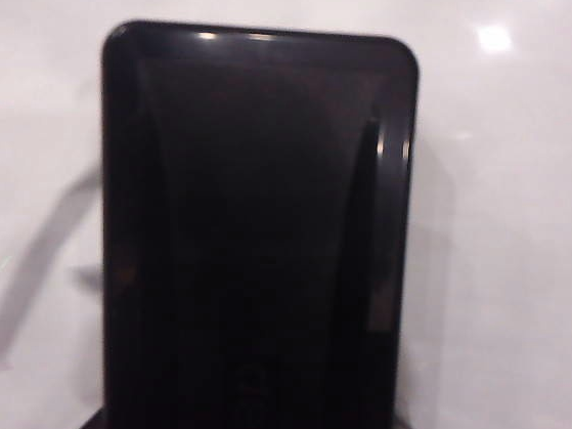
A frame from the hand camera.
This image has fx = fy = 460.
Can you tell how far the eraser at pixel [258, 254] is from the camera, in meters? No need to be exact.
Around 0.07 meters.

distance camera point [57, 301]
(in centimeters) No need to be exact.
Around 13 centimeters.

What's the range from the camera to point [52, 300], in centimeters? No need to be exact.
Around 13 centimeters.

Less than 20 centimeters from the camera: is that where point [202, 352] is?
Yes.

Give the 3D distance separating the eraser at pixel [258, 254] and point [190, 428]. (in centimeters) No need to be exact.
Around 3 centimeters.

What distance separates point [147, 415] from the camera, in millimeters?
Around 71 millimeters.

